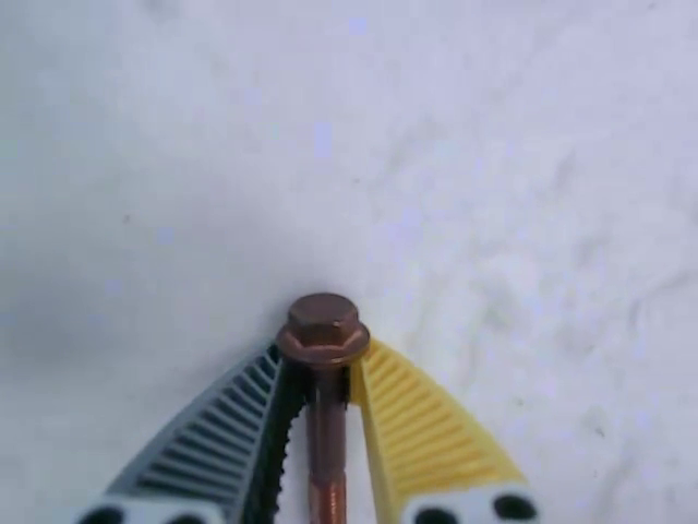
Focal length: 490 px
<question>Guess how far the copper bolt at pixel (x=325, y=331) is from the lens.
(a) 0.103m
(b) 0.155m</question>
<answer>a</answer>
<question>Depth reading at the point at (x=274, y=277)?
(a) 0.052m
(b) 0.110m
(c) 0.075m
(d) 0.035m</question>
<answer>b</answer>
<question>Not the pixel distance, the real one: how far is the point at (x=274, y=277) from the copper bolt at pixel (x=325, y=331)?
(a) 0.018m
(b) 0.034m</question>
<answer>a</answer>
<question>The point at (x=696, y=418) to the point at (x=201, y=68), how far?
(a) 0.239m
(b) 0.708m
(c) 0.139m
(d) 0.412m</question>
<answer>c</answer>
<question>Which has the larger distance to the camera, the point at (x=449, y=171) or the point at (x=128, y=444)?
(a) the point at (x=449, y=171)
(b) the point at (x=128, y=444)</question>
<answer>b</answer>
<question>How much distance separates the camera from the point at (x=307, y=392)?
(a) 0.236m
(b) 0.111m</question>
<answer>b</answer>
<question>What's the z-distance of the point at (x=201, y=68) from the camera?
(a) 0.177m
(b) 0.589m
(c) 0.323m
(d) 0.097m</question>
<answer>d</answer>
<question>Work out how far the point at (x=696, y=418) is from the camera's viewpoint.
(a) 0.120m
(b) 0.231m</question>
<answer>a</answer>
